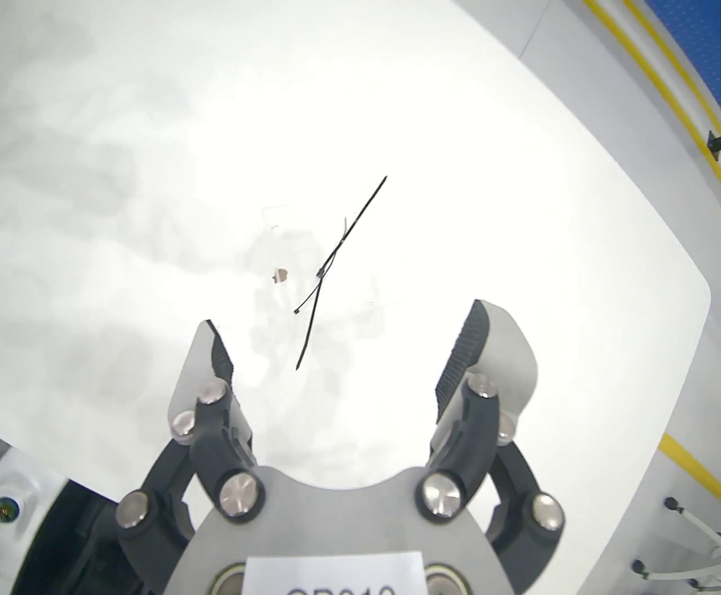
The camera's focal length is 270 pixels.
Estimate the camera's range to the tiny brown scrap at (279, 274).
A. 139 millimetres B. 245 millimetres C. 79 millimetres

B

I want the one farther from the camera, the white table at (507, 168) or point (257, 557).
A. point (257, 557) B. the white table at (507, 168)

B

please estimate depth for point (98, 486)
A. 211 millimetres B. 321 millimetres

A

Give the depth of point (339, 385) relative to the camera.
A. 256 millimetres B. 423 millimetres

A

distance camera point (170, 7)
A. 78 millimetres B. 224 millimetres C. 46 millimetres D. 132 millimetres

B

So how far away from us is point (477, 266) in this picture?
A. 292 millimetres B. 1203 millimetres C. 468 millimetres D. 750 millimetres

A

